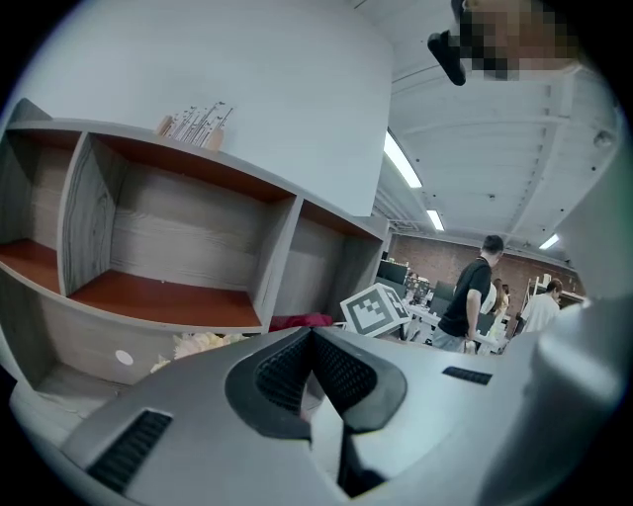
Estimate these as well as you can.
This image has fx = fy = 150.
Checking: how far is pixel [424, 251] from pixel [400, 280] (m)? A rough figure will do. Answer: 3.07
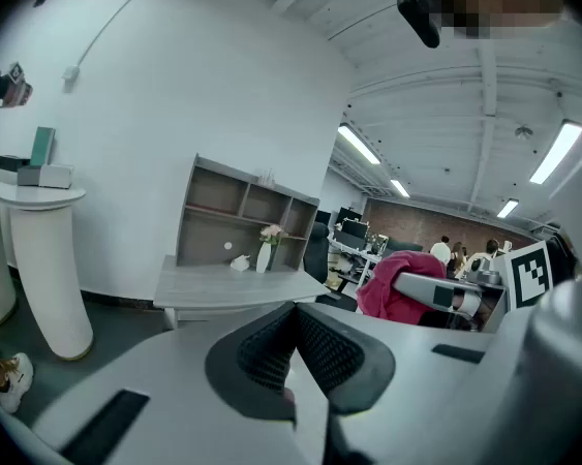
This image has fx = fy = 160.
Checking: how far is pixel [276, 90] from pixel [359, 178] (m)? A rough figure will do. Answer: 4.36
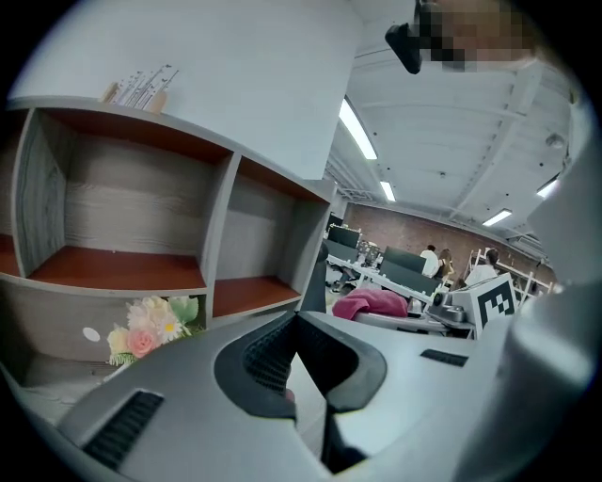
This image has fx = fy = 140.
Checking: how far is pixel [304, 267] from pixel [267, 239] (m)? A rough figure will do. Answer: 0.14
